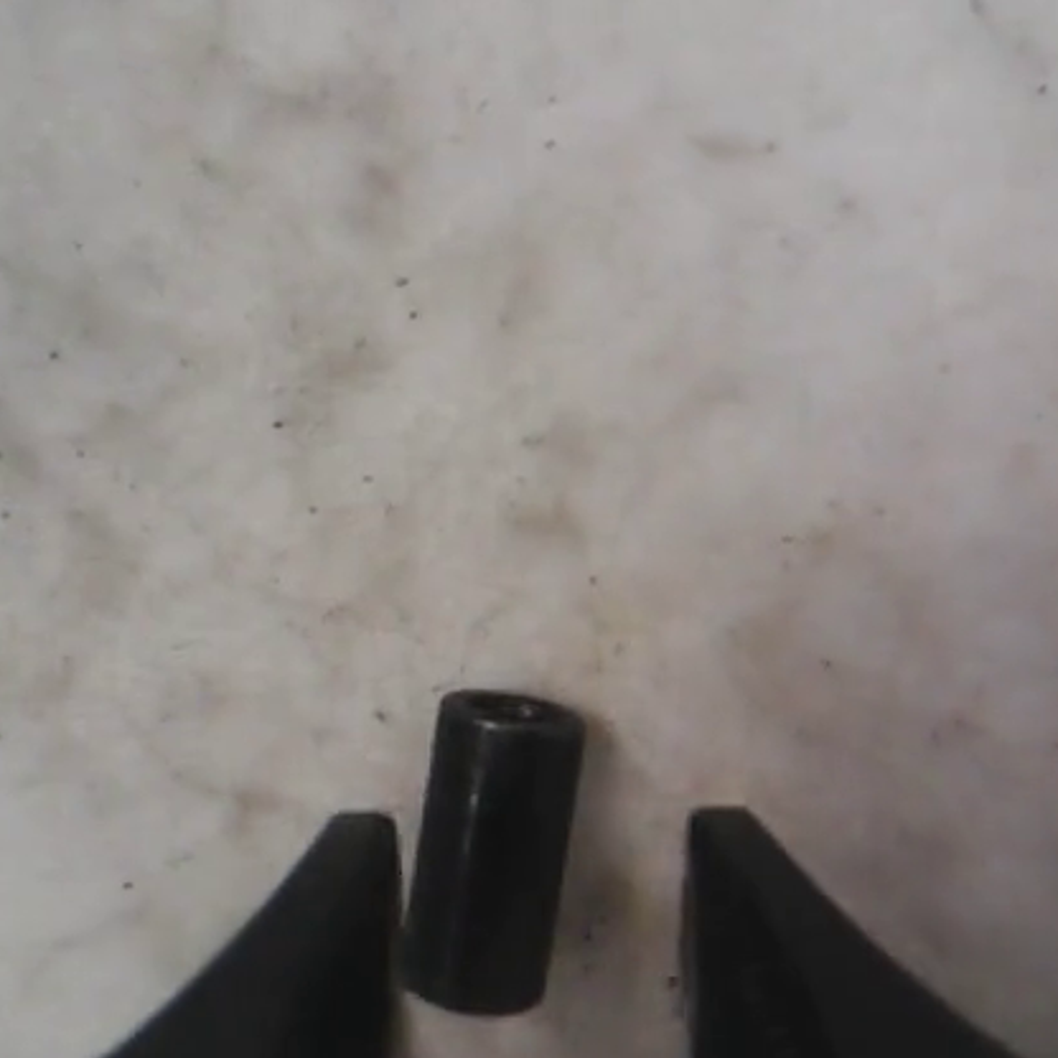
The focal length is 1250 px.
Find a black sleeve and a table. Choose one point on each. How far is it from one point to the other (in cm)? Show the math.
Black sleeve: at (487, 850), depth ≈ 14.1 cm
Table: at (108, 380), depth ≈ 15.7 cm
Offset across the image ≈ 7.3 cm
Depth offset = 15.7 - 14.1 = 1.6 cm
Straight-line distance = sqrt(offset across the image^2 + depth offset^2) = sqrt(7.3^2 + 1.6^2) = 7.5 cm
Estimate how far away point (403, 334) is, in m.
0.154
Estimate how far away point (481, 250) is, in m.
0.152
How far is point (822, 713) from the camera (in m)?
0.152
